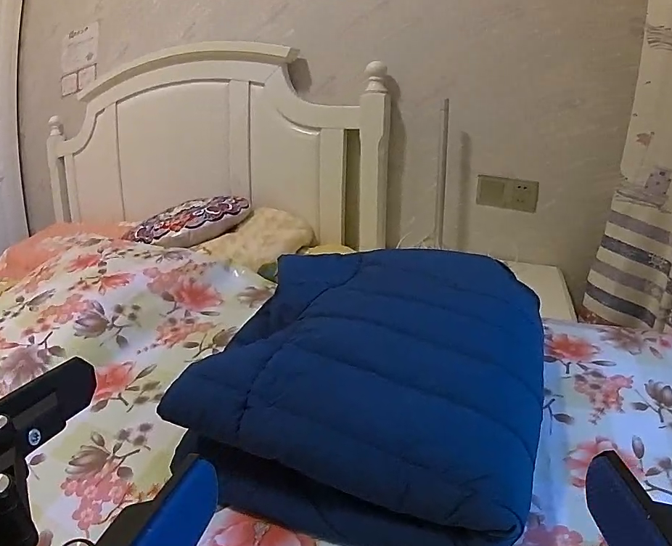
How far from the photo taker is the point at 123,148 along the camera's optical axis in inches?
62.84

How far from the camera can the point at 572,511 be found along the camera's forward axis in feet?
0.898

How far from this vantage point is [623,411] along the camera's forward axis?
1.245ft

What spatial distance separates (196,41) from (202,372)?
1491 millimetres

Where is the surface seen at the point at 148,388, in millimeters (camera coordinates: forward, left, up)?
(465, 215, -122)

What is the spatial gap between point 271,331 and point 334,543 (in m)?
0.181

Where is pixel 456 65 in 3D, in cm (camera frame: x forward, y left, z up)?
(115.0, -31.9, 59.9)

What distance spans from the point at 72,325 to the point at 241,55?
1088 millimetres

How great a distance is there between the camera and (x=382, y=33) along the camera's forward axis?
1.194 m

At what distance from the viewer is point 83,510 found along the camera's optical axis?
0.979 ft

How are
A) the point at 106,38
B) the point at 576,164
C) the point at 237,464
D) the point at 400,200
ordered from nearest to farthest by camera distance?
the point at 237,464 → the point at 576,164 → the point at 400,200 → the point at 106,38

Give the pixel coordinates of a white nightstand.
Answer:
(542, 283)

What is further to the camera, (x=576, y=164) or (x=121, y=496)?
(x=576, y=164)

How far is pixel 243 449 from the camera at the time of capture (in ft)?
0.906

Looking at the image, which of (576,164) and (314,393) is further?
(576,164)

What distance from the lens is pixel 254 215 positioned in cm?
135.5

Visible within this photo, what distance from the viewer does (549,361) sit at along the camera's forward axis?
479 mm

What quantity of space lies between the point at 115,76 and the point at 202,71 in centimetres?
43.9
